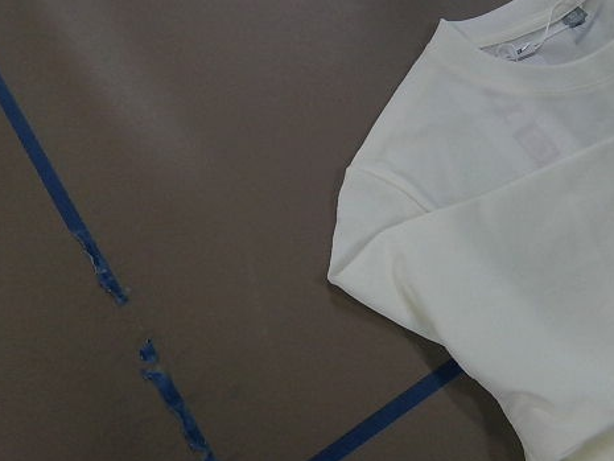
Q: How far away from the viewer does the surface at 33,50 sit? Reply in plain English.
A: I'd estimate 17.7 inches.
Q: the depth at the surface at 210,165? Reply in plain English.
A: 16.2 inches.
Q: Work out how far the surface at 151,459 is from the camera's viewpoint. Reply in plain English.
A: 14.1 inches, roughly.
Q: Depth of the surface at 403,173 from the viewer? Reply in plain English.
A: Its depth is about 15.7 inches.
